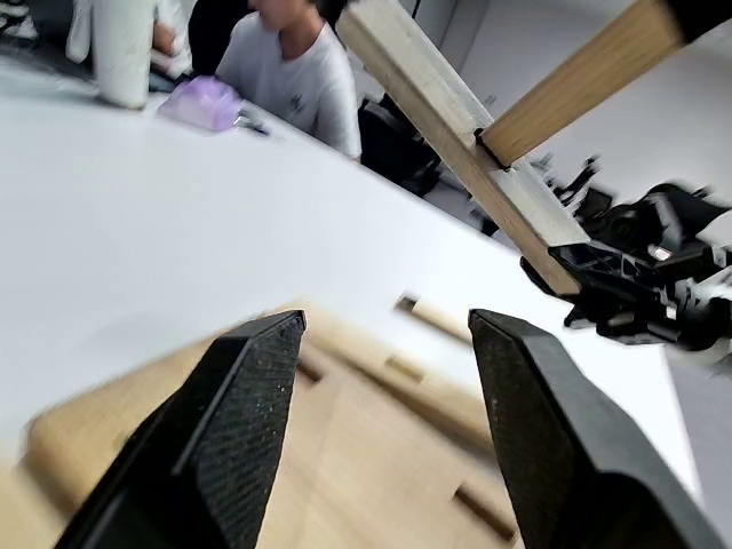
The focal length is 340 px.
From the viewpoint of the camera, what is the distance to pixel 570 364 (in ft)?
0.213

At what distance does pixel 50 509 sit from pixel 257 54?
3.563ft

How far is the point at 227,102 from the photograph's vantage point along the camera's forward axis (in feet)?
2.047

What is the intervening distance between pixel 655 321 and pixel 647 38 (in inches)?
6.55

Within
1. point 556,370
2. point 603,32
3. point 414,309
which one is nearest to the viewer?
point 556,370

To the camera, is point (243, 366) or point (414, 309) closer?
point (243, 366)

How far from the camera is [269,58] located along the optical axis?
91.3cm

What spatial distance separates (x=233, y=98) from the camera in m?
0.646

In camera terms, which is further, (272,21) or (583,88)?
(272,21)

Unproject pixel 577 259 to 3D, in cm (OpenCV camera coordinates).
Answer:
(13.0, -2.4, 22.4)

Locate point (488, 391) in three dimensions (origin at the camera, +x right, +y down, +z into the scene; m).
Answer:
(0.029, 0.024, 0.087)

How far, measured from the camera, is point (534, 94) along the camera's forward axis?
19.5 cm

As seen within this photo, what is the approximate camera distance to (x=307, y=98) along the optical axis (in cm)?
92.1

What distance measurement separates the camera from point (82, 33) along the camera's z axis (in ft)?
1.641

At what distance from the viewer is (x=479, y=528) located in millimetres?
183

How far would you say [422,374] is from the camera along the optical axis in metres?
0.273

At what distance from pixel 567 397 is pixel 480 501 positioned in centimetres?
17.1

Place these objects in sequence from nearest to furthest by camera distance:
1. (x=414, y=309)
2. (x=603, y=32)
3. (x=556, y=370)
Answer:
1. (x=556, y=370)
2. (x=603, y=32)
3. (x=414, y=309)

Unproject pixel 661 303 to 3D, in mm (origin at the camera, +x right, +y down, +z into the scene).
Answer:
(187, 5, 227)

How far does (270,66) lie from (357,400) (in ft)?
3.290

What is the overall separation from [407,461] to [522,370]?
0.159 metres

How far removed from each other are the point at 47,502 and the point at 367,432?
5.72 inches
